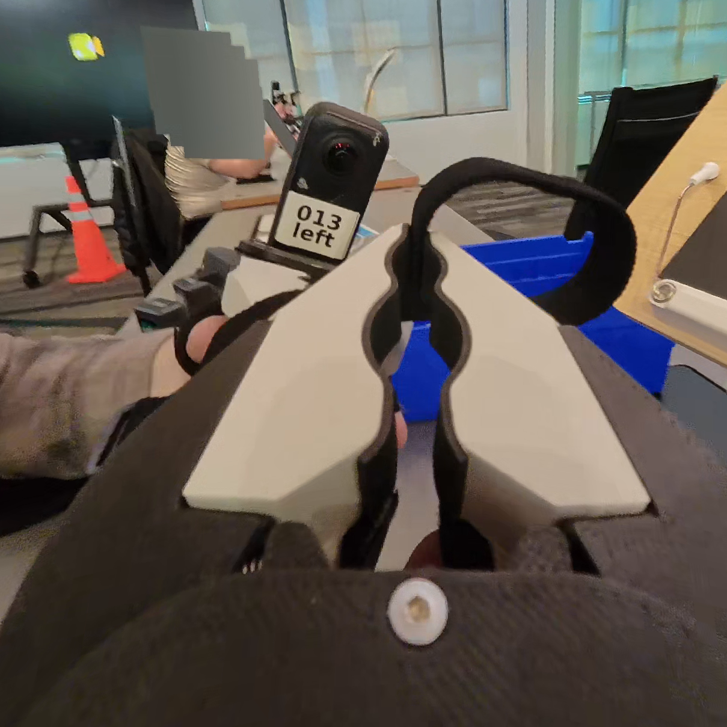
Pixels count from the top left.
Q1. How far is the surface at (444, 285) located from the surface at (593, 683) in meters? Tell me briefly.
A1. The distance of the surface at (444, 285) from the surface at (593, 683) is about 0.072 meters.

Q2. From the camera, how far is the surface at (315, 451) in meters? Tell me briefly.
A2. From the lens, the surface at (315, 451) is about 0.075 meters away.

Q3. Tell me the distance between the surface at (315, 451) and the surface at (199, 179). I need it in meters. Tell me briefly.
A3. As the crow flies, the surface at (315, 451) to the surface at (199, 179) is 2.221 meters.

